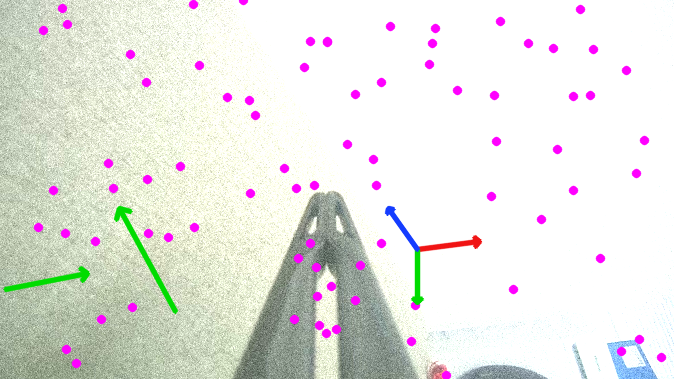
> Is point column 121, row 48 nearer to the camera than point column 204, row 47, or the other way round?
point column 121, row 48
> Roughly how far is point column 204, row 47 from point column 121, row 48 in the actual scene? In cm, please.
8.6
